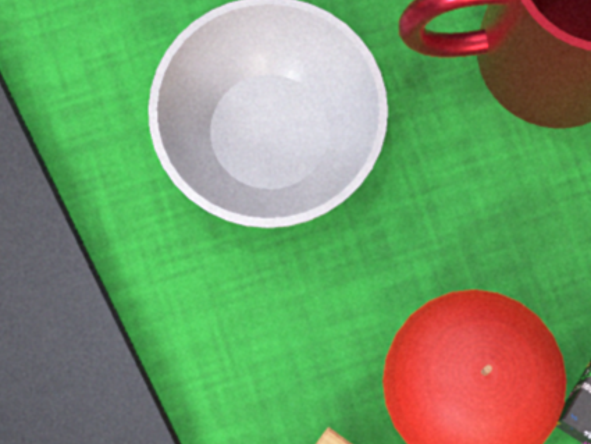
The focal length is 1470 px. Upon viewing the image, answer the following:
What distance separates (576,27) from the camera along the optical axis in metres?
0.603

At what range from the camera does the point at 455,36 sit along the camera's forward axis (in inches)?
22.73

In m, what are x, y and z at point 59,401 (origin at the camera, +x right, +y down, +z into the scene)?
(-0.090, 0.068, 0.564)

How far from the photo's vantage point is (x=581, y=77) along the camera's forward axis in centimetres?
53.2

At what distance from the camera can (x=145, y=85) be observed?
0.602m

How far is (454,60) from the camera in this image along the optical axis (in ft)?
1.984

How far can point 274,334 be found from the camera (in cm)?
58.1

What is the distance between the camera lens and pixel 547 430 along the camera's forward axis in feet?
1.737

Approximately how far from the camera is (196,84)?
58.9 centimetres

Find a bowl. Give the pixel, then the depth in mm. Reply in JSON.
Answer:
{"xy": [267, 112], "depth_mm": 596}
